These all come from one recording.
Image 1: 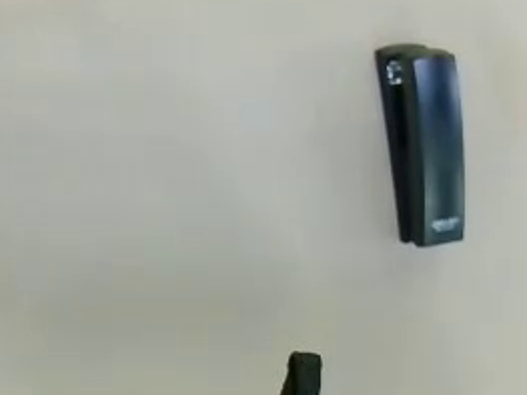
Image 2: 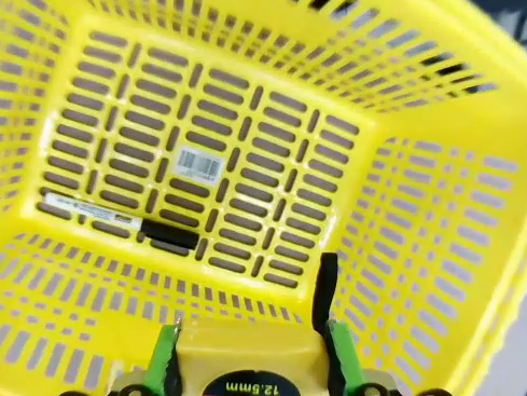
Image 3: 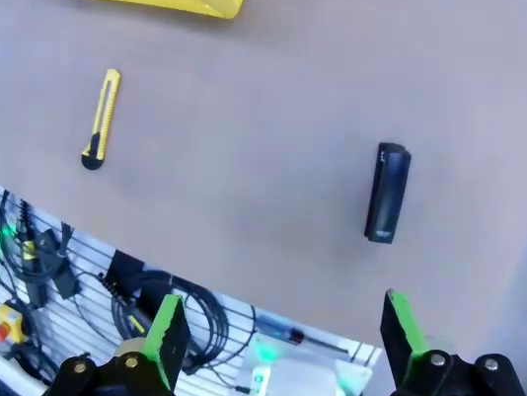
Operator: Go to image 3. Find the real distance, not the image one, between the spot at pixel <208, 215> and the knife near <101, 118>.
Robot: Just about 20.7 centimetres.
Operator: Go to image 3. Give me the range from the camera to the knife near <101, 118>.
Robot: That's 46.6 centimetres.
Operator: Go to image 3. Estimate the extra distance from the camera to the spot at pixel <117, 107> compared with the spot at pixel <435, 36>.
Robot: By about 7.6 centimetres.
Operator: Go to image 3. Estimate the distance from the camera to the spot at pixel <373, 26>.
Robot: Maybe 39.9 centimetres.
